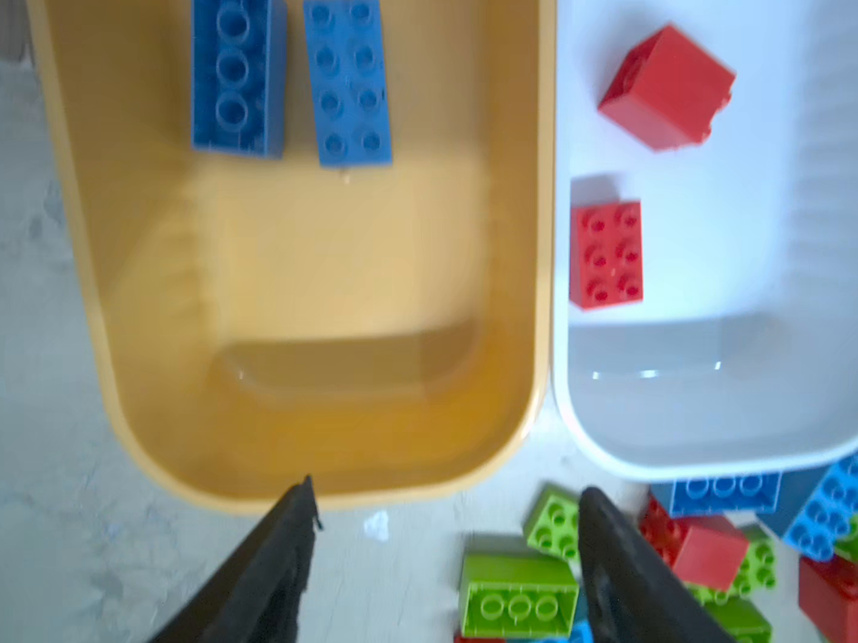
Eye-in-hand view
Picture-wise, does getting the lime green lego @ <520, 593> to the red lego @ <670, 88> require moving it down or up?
Up
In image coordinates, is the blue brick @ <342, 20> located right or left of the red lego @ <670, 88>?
Left
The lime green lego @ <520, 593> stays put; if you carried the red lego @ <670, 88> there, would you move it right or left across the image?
Left
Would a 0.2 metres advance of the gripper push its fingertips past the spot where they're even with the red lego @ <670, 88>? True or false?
True
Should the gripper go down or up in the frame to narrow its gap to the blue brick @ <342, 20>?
Up
